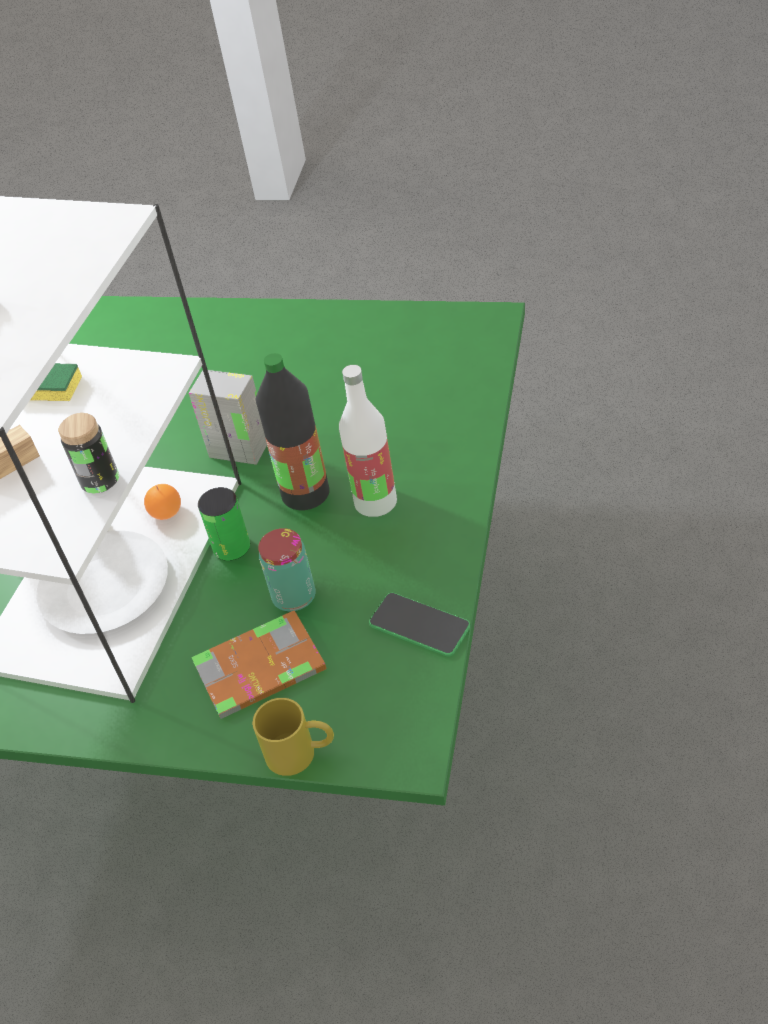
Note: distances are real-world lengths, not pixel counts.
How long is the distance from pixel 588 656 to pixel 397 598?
0.829 metres

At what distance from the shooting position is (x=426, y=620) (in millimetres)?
1895

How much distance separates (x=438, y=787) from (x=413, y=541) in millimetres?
473

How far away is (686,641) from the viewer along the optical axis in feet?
8.580

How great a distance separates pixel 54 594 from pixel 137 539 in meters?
0.168

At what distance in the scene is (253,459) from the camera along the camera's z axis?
2.189m

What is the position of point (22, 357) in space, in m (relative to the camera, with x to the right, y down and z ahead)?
(-0.466, -0.199, 1.531)

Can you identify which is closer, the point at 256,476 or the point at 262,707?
the point at 262,707

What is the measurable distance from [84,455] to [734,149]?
2.938 meters

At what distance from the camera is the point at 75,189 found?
424.0 centimetres

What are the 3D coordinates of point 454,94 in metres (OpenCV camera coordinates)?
(0.260, -1.538, 4.376)

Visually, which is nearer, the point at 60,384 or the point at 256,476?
the point at 60,384

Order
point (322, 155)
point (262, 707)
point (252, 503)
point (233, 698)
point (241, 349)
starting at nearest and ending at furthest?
point (262, 707)
point (233, 698)
point (252, 503)
point (241, 349)
point (322, 155)

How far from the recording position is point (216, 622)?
6.414 ft

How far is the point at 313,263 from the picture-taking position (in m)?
3.756

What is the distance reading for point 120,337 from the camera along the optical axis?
251.3 cm

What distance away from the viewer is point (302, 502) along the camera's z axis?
2.090 metres
